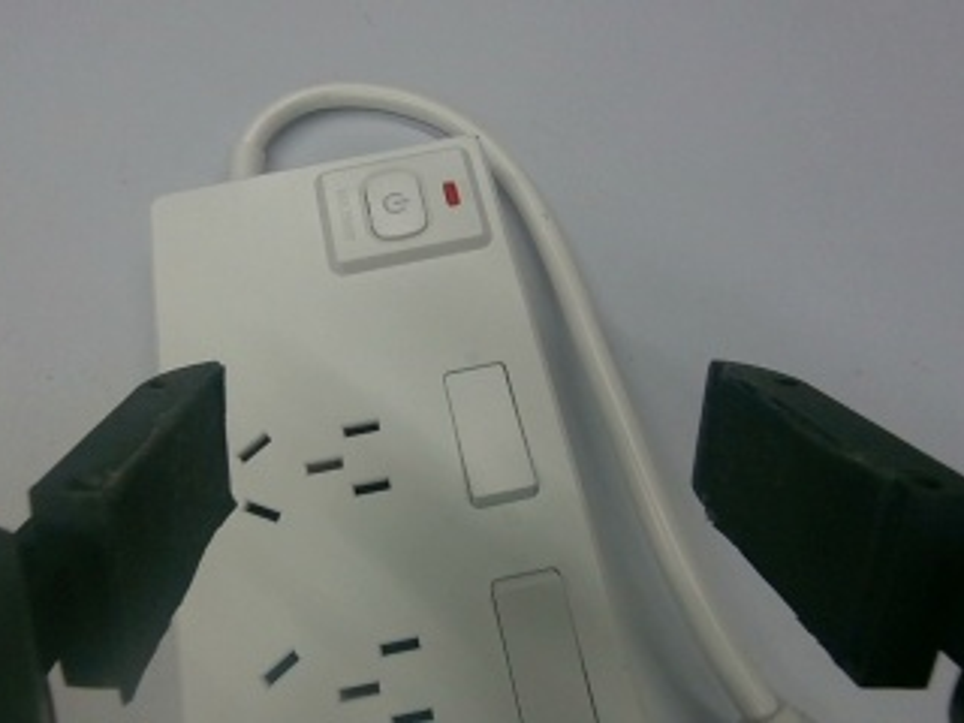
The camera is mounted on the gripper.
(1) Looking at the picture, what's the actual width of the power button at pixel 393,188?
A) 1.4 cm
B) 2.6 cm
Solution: A
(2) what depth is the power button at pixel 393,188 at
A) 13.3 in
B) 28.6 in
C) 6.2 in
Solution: C
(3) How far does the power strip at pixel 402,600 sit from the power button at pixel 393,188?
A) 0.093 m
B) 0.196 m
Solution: A
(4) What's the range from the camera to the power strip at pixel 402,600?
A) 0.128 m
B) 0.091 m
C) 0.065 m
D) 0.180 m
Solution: A
